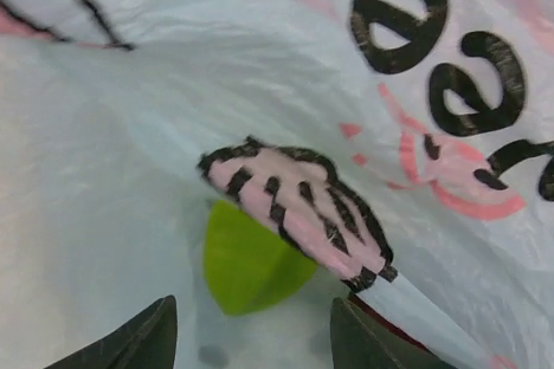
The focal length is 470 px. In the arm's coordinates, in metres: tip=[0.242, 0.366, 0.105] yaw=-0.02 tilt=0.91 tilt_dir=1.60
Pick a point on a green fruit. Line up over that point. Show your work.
Green fruit: pixel (245, 265)
Spot straight below the gripper: (262, 298)
Error right in the image ≈ -0.008 m
Error up in the image ≈ 0.015 m
Image right, in the arm's axes = (cos(yaw), sin(yaw)) = (cos(-0.02), sin(-0.02)) = (1.000, -0.020)
Image up, in the arm's axes = (-sin(yaw), cos(yaw)) = (0.020, 1.000)
Move = error right * image right + error up * image up = -0.008 * (1.000, -0.020) + 0.015 * (0.020, 1.000) = (-0.008, 0.015) m
New position = tip + move = (0.242, 0.366) + (-0.008, 0.015) = (0.234, 0.381) m
Length of the move = sqrt((-0.008)^2 + 0.015^2) = 0.017 m
Already lined up (within 0.02 m)? 0.017 < 0.02, so yes
